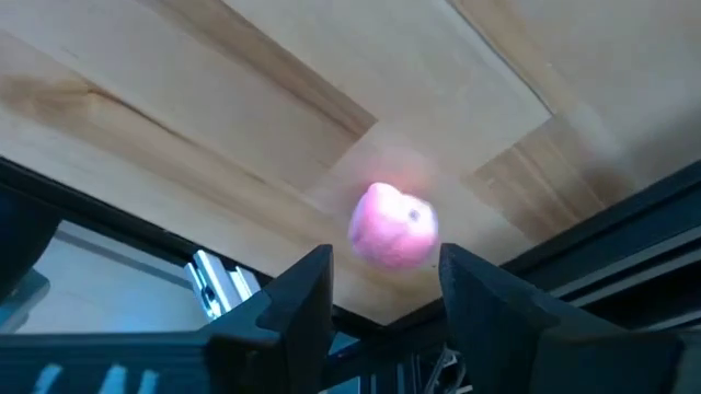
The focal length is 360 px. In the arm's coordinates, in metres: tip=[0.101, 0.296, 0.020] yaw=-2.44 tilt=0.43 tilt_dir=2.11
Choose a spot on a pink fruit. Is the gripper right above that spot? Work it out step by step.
Pink fruit: pixel (392, 231)
Going straight down, the gripper lands at: (394, 219)
Error right in the image: about 0.000 m
Error up in the image: about -0.003 m
Image right, in the arm's axes = (cos(yaw), sin(yaw)) = (cos(-2.44), sin(-2.44)) = (-0.764, -0.645)
Image up, in the arm's axes = (-sin(yaw), cos(yaw)) = (0.645, -0.764)
Move = error right * image right + error up * image up = 0.000 * (-0.764, -0.645) + (-0.003) * (0.645, -0.764) = (-0.002, 0.002) m
Goal = tip + move = (0.101, 0.296) + (-0.002, 0.002) = (0.099, 0.298) m
Length of the move = sqrt((-0.002)^2 + 0.002^2) = 0.003 m
Lined up (within 0.02 m)? 0.003 < 0.02, so yes
